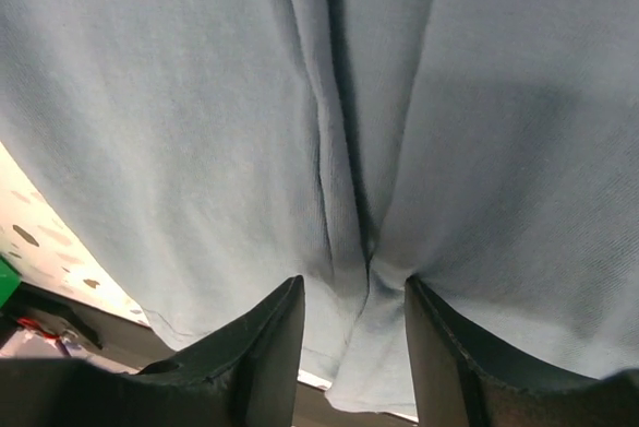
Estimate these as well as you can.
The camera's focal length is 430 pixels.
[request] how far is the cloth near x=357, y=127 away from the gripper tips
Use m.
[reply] about 0.063 m
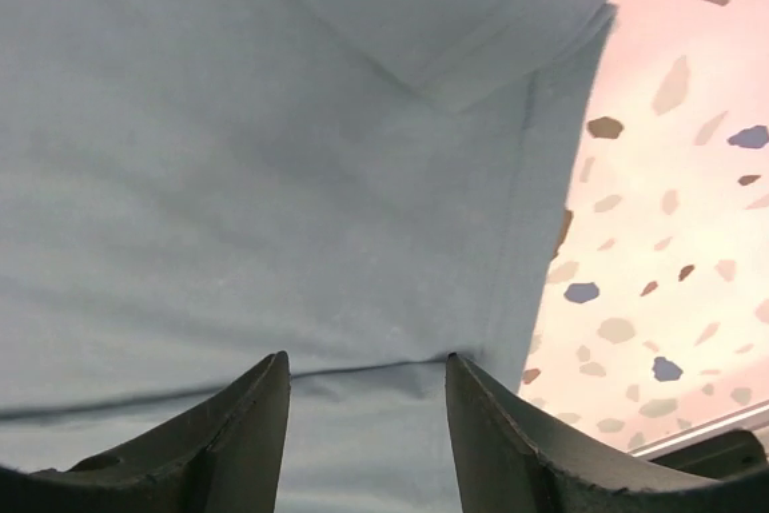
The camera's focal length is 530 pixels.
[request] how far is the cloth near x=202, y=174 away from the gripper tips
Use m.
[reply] about 0.110 m
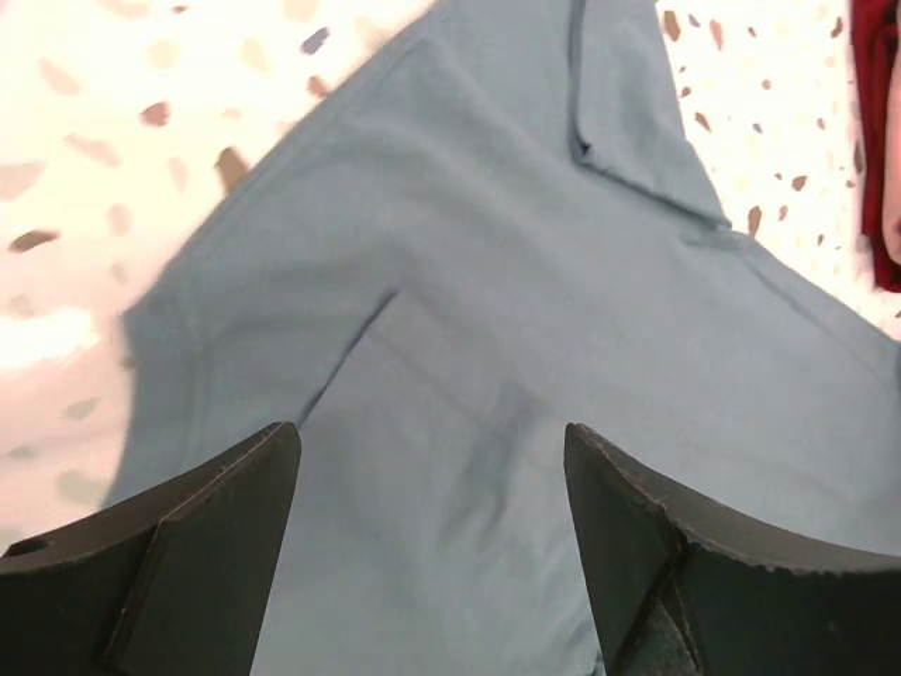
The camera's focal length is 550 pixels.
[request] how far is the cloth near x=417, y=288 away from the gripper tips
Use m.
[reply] about 0.127 m
